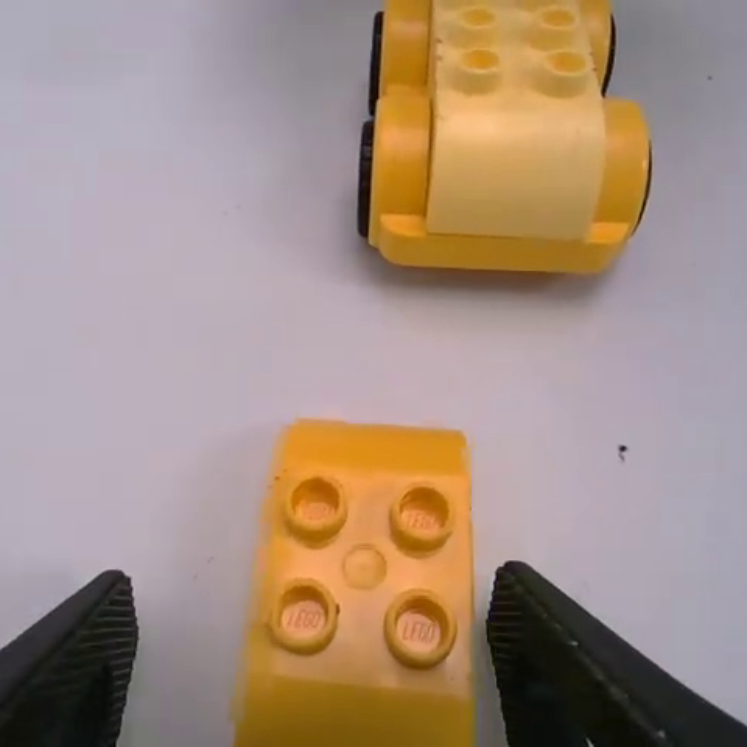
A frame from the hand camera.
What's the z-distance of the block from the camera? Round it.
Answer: Maybe 9 cm.
